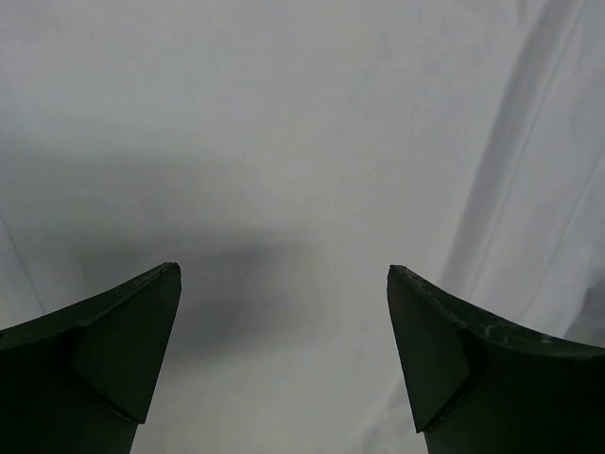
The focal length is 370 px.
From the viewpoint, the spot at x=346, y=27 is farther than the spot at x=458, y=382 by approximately 5.4 inches.
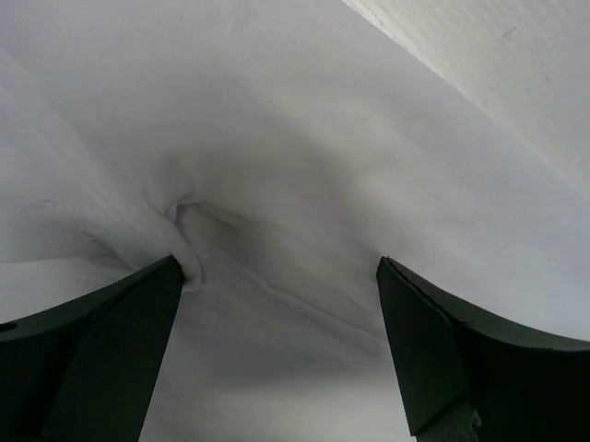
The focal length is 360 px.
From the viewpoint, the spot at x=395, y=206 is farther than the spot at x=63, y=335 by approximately 2.9 inches.
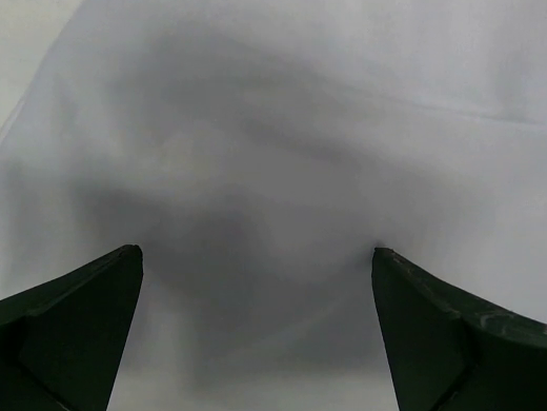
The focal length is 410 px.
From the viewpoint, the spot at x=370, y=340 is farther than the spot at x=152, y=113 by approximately 0.9 inches.
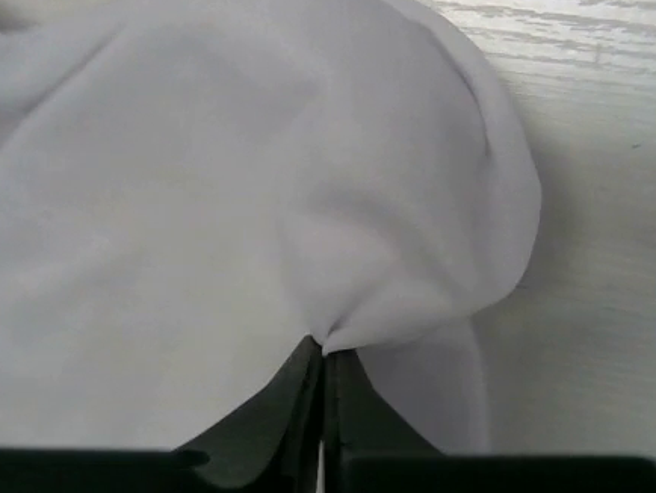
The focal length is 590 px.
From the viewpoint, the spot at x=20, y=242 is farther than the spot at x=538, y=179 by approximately 1.2 inches.
